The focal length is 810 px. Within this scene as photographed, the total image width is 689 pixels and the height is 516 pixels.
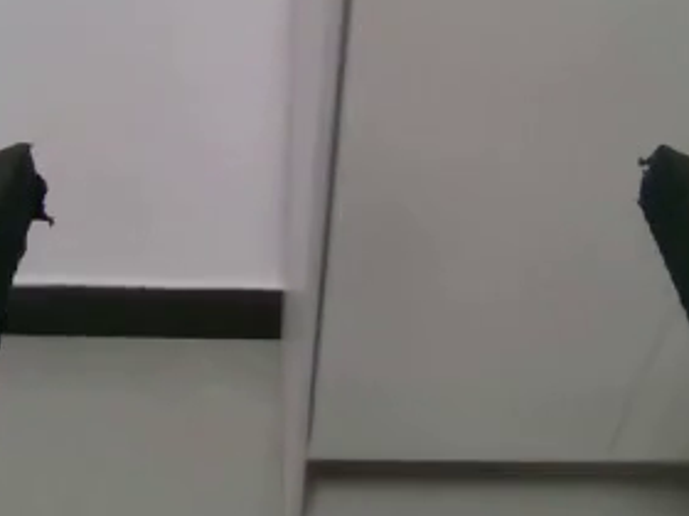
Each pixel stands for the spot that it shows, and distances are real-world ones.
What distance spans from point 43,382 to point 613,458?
0.518m

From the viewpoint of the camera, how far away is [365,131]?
1.408ft

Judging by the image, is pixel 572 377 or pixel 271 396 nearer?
pixel 572 377

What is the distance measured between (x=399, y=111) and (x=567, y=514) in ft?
1.509

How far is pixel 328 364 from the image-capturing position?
546 millimetres

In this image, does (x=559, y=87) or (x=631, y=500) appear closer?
(x=559, y=87)

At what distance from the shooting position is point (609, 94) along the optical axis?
43.3cm

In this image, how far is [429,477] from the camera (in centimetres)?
73.9

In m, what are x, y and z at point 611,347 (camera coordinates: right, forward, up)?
(0.176, 0.559, -0.059)

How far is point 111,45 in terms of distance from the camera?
0.648 metres

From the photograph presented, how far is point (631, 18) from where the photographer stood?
1.335 feet

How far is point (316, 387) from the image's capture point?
56.0 centimetres

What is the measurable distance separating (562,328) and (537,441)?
0.118 meters

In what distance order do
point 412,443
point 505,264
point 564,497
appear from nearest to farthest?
1. point 505,264
2. point 412,443
3. point 564,497

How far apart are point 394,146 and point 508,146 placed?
0.205 ft

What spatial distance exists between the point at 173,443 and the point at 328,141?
1.379 ft

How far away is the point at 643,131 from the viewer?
45.0 centimetres

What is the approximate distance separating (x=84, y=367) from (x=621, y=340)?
507 millimetres

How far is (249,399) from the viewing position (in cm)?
79.4

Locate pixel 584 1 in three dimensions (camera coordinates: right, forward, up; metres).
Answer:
(0.116, 0.398, 0.126)

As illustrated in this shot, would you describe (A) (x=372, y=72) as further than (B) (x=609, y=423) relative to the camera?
No

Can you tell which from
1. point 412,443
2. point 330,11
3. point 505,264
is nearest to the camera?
point 330,11

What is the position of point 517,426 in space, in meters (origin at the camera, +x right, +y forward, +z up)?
(0.123, 0.607, -0.121)
